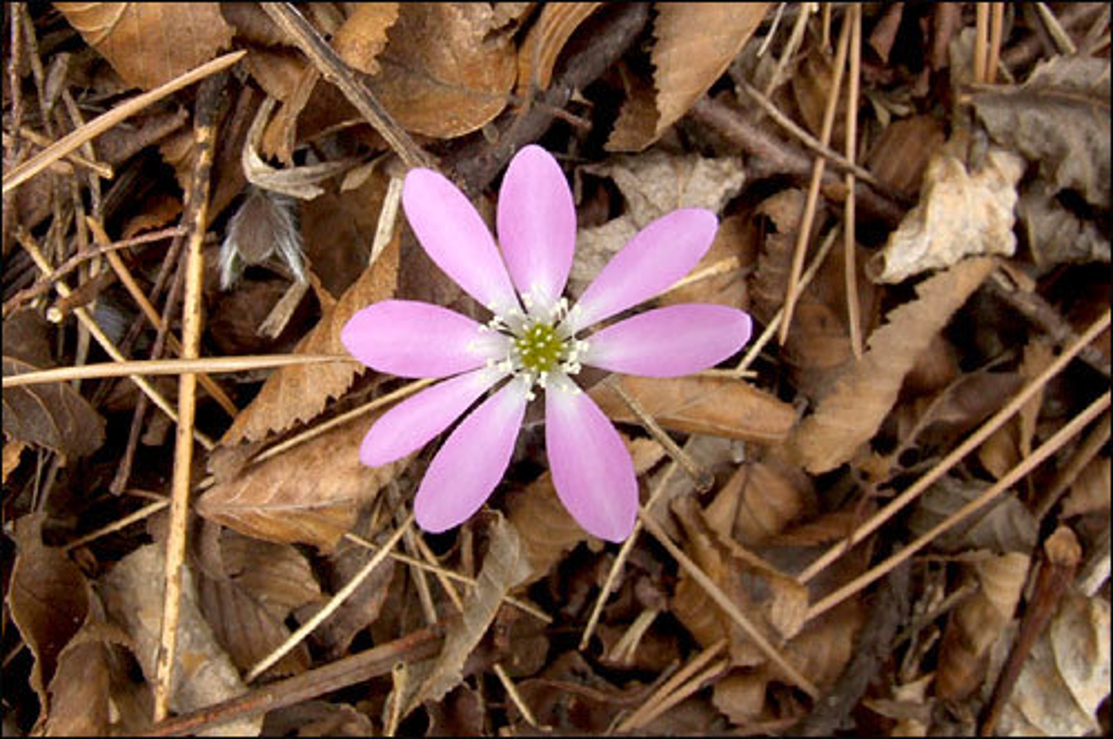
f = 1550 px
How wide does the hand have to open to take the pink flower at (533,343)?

Approx. 1.1 inches.

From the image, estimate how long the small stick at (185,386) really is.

Approx. 1.9 inches.

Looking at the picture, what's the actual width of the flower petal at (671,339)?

Approx. 0.2 inches.

